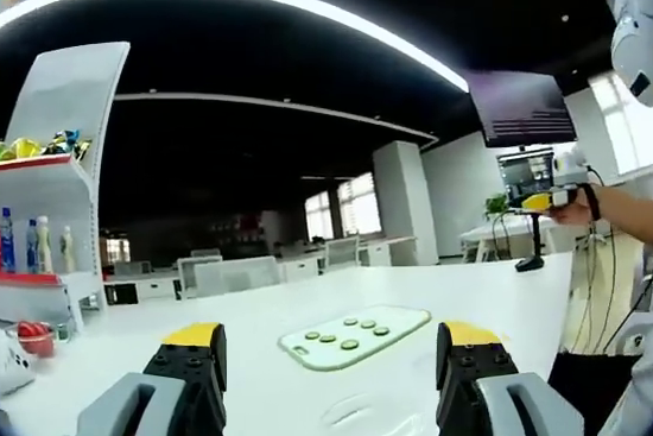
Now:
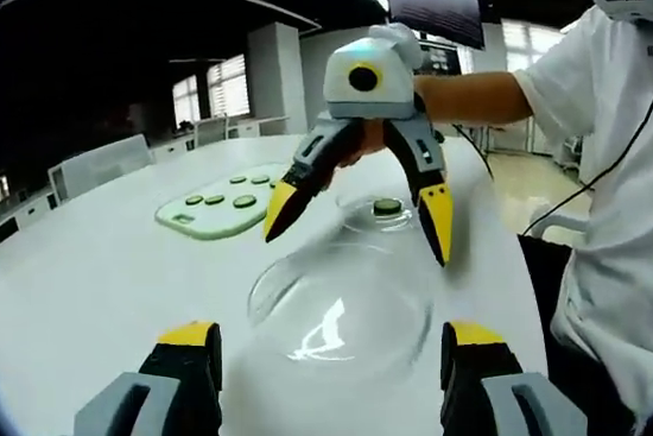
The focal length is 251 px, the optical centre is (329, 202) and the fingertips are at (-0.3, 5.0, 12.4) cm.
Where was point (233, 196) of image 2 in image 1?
[342, 338]
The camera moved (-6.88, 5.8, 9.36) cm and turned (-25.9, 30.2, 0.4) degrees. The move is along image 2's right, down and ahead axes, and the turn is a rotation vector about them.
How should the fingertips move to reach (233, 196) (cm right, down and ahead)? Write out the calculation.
In image 1: (342, 338)
Lens distortion: too large to triangulate
Estimated depth ≈ 34.7 cm
Right of the camera ≈ -14.0 cm
Down from the camera ≈ -0.9 cm
From the fingertips = (right, down, depth) − fingertips = (-14.0, -0.9, 34.7) − (-0.3, 5.0, 12.4) = (-13.7, -5.9, 22.3) cm
Between the fingers? no
